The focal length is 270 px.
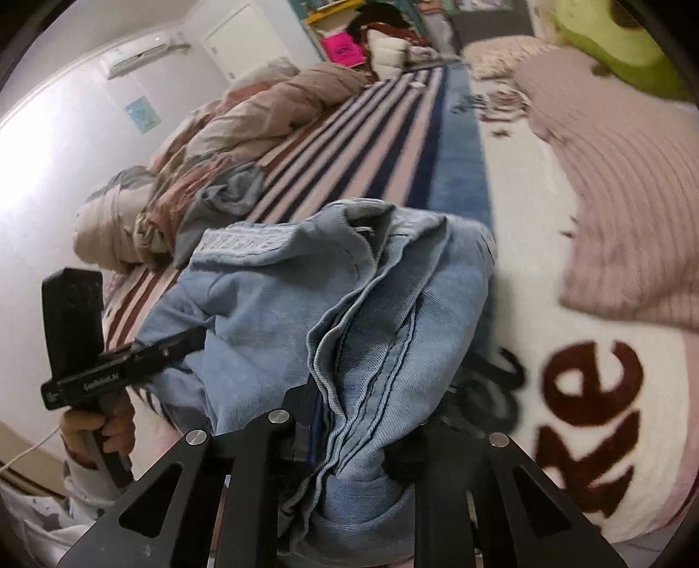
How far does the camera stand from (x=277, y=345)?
0.14 m

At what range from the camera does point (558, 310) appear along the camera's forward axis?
142mm

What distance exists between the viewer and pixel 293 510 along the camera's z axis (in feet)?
0.24

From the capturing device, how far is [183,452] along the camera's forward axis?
2.20 inches

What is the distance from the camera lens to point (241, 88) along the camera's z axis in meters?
0.70

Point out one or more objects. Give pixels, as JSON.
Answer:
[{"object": "white blanket", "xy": [612, 393]}]

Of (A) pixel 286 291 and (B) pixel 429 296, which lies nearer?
(B) pixel 429 296

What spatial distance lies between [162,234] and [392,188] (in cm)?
46.8

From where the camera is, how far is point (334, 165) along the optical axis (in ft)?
1.51

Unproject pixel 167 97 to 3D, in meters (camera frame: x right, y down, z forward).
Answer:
(-1.908, -2.171, 1.828)

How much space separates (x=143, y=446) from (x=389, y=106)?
94.0cm

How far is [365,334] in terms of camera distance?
100 mm

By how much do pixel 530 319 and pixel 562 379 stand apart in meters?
0.05

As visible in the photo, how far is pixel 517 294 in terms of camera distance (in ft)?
0.55

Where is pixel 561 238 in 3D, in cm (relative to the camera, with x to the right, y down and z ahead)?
(18.6, -5.0, 16.9)

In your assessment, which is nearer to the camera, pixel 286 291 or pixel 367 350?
pixel 367 350

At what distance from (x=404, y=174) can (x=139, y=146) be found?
9.175 ft

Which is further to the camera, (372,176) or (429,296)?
(372,176)
